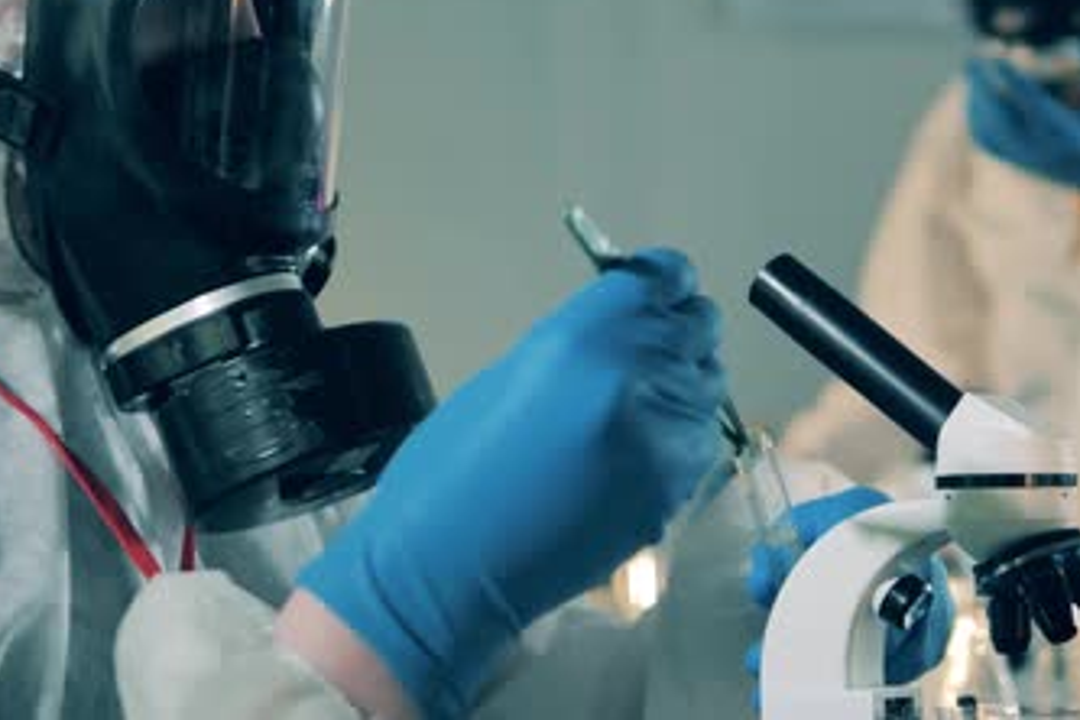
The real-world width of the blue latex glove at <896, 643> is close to 10cm.
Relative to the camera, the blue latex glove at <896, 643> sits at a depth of 180cm.
